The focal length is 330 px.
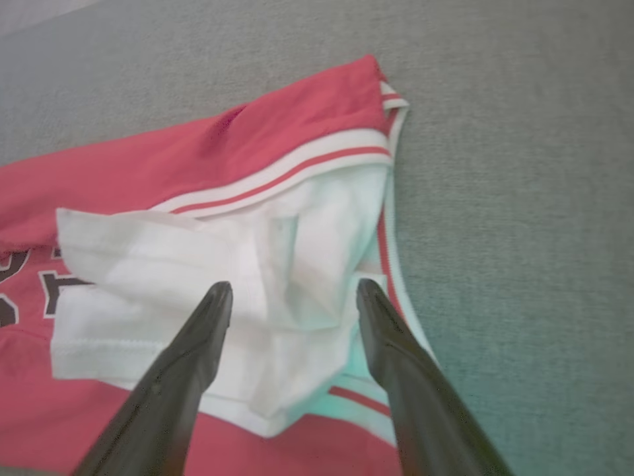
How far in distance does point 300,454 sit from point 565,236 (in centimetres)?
13.4

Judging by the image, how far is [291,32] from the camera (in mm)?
205

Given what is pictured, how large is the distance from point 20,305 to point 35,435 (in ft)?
0.232

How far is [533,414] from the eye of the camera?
0.116 metres

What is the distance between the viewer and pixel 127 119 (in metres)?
0.200

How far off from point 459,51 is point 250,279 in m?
0.158

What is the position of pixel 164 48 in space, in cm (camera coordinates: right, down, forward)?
(-10.5, -13.0, 22.3)

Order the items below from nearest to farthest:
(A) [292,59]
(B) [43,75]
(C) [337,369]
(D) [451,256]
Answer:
(C) [337,369]
(D) [451,256]
(A) [292,59]
(B) [43,75]

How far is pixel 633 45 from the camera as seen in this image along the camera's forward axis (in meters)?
0.167

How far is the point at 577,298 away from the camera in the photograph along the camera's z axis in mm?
127

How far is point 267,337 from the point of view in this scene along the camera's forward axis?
11.9cm

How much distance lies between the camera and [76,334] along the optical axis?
0.405ft

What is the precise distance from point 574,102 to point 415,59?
7.6 centimetres

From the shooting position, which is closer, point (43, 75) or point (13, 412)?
point (13, 412)

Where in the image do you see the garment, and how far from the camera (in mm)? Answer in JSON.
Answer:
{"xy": [130, 166], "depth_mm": 169}

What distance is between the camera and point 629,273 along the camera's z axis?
0.419 ft

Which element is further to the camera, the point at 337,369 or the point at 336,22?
the point at 336,22

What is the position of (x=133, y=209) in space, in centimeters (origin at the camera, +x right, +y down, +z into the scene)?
(-9.1, -1.4, 15.5)
